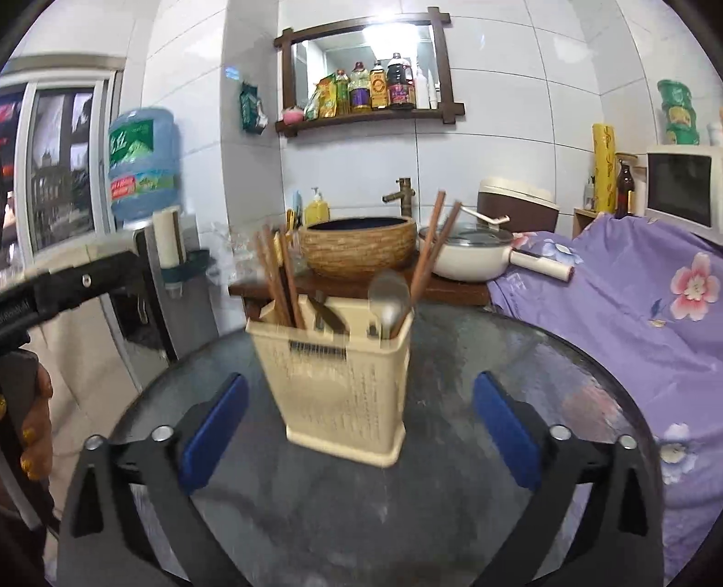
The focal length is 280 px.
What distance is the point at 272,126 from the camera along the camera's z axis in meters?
1.022

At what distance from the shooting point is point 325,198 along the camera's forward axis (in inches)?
45.55

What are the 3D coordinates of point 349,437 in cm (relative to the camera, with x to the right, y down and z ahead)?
(-1.2, 14.8, 26.3)

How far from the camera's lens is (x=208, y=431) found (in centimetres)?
7.7

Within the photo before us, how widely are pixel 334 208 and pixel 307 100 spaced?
1.715 feet

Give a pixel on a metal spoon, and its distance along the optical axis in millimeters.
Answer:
[388,299], 238 millimeters

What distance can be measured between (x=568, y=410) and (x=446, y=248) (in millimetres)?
500

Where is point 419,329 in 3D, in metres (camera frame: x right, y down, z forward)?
(0.113, 0.070, 0.538)

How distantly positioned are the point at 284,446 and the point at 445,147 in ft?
3.620

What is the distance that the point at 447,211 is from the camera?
42.06 inches

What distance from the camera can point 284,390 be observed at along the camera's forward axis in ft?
0.865

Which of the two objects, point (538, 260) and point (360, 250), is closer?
point (538, 260)

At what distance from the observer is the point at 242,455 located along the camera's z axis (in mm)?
273

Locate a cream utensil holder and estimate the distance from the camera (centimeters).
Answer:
(342,386), 23.2 centimeters

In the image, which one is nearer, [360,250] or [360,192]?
[360,250]

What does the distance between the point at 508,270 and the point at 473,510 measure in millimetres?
648

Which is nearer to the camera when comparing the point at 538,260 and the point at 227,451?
the point at 227,451

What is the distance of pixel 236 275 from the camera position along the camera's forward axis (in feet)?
2.893

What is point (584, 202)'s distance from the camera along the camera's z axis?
876 mm

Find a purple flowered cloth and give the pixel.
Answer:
(635, 308)
